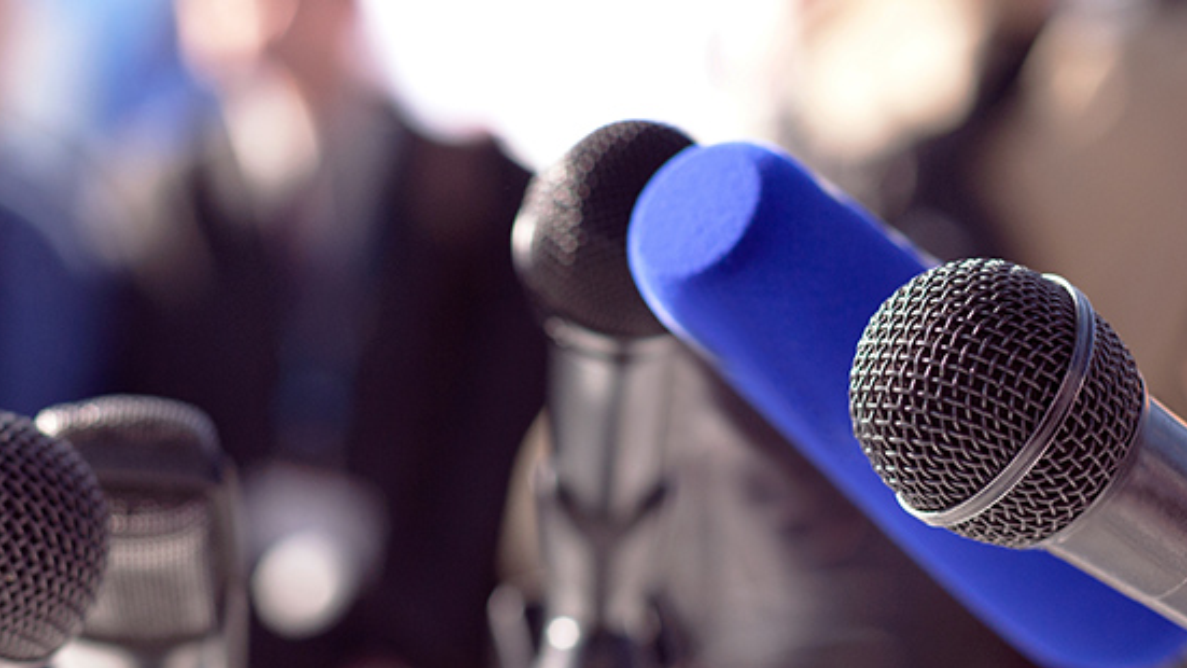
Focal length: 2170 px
Query: From this photo, how wide is the black microphone head at 994,401?
Result: Around 2.0 in.
Query: Quick check: how far is the blue foam windscreen at 798,367 from the black microphone head at 994,401?
Result: Around 2.9 in.
